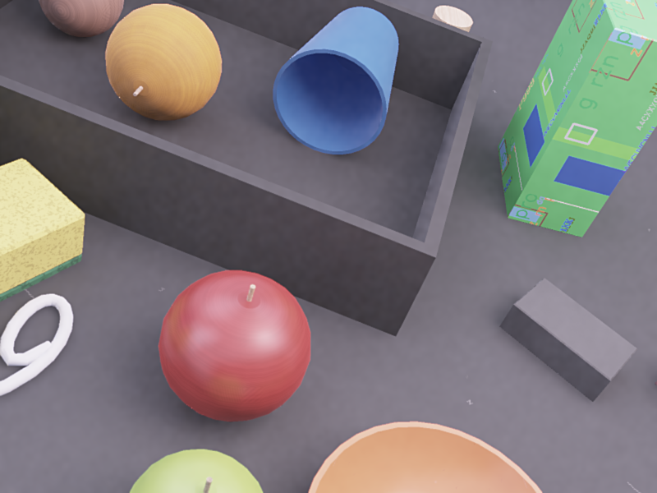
Can you estimate how far the cup at column 337, row 86 is from the box at column 567, row 338? Answer in centimetres.
Roughly 29.6cm in a straight line.
Could you work out the distance between point column 456, row 45 and point column 252, row 232? Answer in centimetres.
approx 30.3cm
Tell me how far into the scene the box at column 567, row 338 sits, measured from the camera. Answer in centimetres.
That's 52.3cm.
In terms of distance to the camera, which is greater: point column 81, row 488 or the cup at column 337, row 86?
The cup at column 337, row 86 is more distant.
Along the viewing direction, how far away is point column 252, row 232? Answer in centimetres.
Close to 49.6cm.
